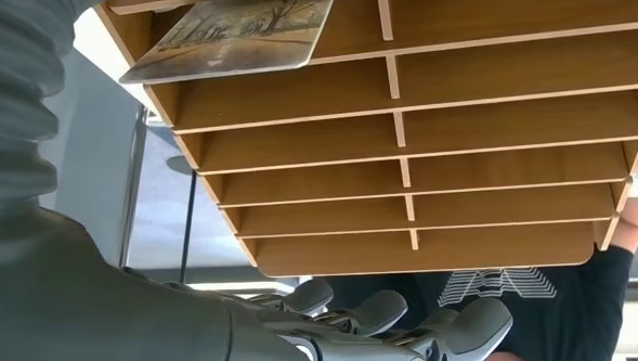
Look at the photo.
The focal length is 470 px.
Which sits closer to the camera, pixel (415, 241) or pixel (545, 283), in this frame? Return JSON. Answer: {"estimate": "pixel (415, 241)"}
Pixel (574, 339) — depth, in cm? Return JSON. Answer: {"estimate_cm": 70.1}
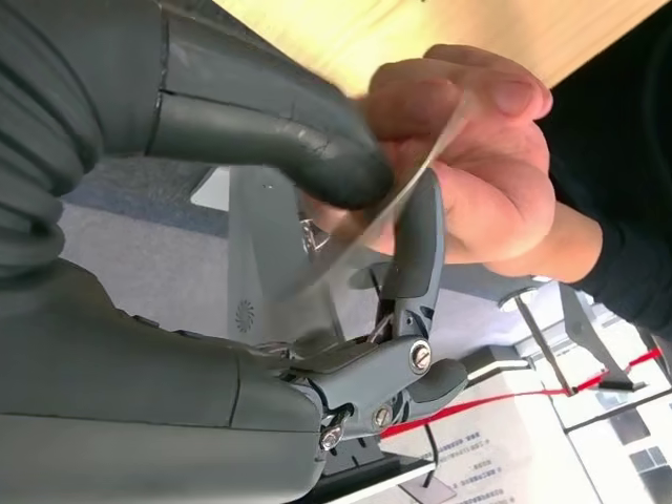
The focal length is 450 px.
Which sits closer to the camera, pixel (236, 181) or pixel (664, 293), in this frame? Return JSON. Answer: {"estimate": "pixel (664, 293)"}
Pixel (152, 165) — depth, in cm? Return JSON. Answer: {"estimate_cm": 152.0}
